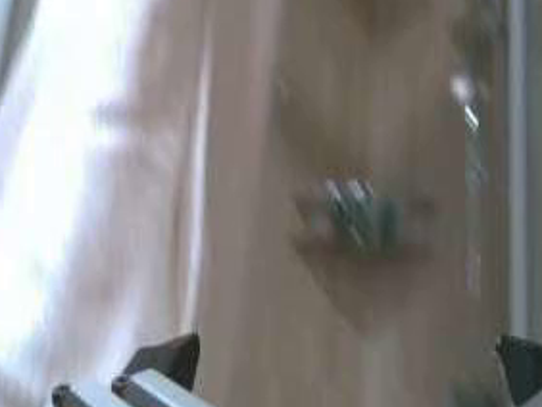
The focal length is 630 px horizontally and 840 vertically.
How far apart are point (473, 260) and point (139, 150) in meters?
0.800

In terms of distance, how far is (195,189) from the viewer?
1.244 ft

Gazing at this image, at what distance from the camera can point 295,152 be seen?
1274 millimetres

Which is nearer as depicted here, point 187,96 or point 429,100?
point 187,96

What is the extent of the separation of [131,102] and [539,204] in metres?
0.746

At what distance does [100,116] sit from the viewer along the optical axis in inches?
15.41

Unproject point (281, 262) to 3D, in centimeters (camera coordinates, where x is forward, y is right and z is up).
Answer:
(123.8, 2.5, -8.4)

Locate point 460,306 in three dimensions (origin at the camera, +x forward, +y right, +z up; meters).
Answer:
(1.074, 0.330, -0.132)

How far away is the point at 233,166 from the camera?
16.10 inches

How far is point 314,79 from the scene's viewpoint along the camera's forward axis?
1.309 metres

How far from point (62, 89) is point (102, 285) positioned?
0.364ft

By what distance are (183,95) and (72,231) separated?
89mm

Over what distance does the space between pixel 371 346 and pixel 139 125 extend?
993 mm

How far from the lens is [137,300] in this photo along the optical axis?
1.211ft

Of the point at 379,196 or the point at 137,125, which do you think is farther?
the point at 379,196

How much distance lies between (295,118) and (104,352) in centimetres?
95.3

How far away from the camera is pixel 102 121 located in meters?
0.389

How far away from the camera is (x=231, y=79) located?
0.417 m

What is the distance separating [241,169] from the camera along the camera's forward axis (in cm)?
42.0

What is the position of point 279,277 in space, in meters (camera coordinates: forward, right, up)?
(1.232, 0.021, -0.106)

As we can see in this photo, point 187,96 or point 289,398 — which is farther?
point 289,398
